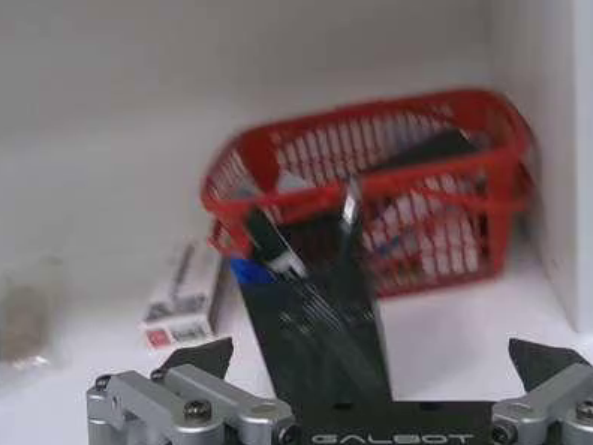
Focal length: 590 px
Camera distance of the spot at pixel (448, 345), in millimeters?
380 millimeters
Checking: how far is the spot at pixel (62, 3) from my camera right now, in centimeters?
49.9 centimeters
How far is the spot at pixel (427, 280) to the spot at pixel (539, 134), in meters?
0.132 meters
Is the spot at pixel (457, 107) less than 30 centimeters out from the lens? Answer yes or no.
no
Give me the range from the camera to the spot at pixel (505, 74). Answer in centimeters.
44.0 centimeters
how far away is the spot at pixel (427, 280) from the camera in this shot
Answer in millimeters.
428 millimeters
